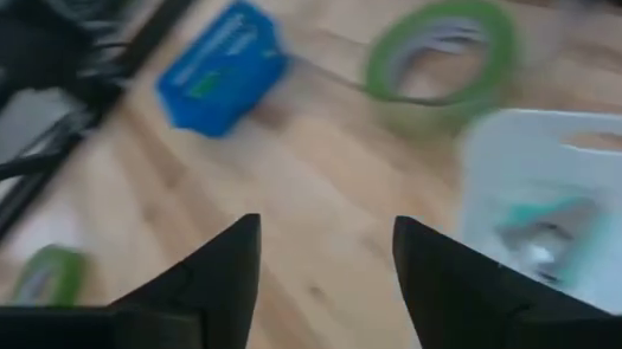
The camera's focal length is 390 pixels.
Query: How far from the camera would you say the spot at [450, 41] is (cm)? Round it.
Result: about 31 centimeters
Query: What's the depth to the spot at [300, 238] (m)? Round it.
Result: about 0.31 meters
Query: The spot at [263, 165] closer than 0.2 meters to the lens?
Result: no
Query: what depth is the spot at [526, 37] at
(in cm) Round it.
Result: about 28 centimeters
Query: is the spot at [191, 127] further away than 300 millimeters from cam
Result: yes
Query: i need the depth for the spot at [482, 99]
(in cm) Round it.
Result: about 27 centimeters
